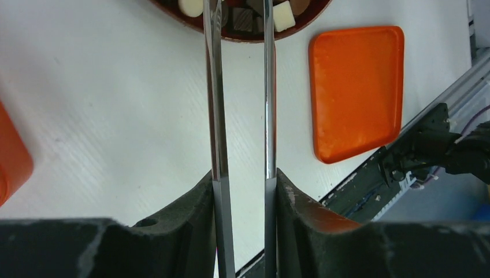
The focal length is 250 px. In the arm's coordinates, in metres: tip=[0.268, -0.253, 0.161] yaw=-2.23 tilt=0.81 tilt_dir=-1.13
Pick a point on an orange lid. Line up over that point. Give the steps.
Orange lid: pixel (356, 55)
Going straight down, the gripper lands at: (190, 135)
Offset right in the picture ≈ 0.247 m
Offset up in the picture ≈ 0.101 m
Picture right, in the arm's axes = (cos(yaw), sin(yaw)) = (cos(-2.23), sin(-2.23)) = (-0.612, -0.790)
Picture up, in the arm's axes = (-sin(yaw), cos(yaw)) = (0.790, -0.612)
Move = offset right × picture right + offset up × picture up = 0.247 × (-0.612, -0.790) + 0.101 × (0.790, -0.612) = (-0.071, -0.257) m
New position = tip + move = (0.268, -0.253) + (-0.071, -0.257) = (0.197, -0.510) m
Length of the move = √((-0.071)² + (-0.257)²) = 0.267 m
Already lined up (within 0.02 m)? 0.267 ≥ 0.02, so no
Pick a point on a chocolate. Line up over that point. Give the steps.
Chocolate: pixel (242, 14)
Going straight down, the gripper lands at: (190, 135)
Offset right in the picture ≈ 0.056 m
Offset up in the picture ≈ 0.128 m
Picture right, in the arm's axes = (cos(yaw), sin(yaw)) = (cos(-2.23), sin(-2.23)) = (-0.612, -0.790)
Picture up, in the arm's axes = (-sin(yaw), cos(yaw)) = (0.790, -0.612)
Move = offset right × picture right + offset up × picture up = 0.056 × (-0.612, -0.790) + 0.128 × (0.790, -0.612) = (0.067, -0.123) m
New position = tip + move = (0.268, -0.253) + (0.067, -0.123) = (0.335, -0.376) m
Length of the move = √(0.067² + (-0.123)²) = 0.140 m
Already lined up (within 0.02 m)? 0.140 ≥ 0.02, so no
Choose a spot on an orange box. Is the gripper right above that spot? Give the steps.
Orange box: pixel (15, 159)
Going straight down, the gripper lands at: (190, 135)
Offset right in the picture ≈ -0.144 m
Offset up in the picture ≈ -0.004 m
Picture right, in the arm's axes = (cos(yaw), sin(yaw)) = (cos(-2.23), sin(-2.23)) = (-0.612, -0.790)
Picture up, in the arm's axes = (-sin(yaw), cos(yaw)) = (0.790, -0.612)
Move = offset right × picture right + offset up × picture up = -0.144 × (-0.612, -0.790) + (-0.004) × (0.790, -0.612) = (0.085, 0.116) m
New position = tip + move = (0.268, -0.253) + (0.085, 0.116) = (0.353, -0.137) m
Length of the move = √(0.085² + 0.116²) = 0.144 m
Lined up (within 0.02 m)? 0.144 ≥ 0.02, so no
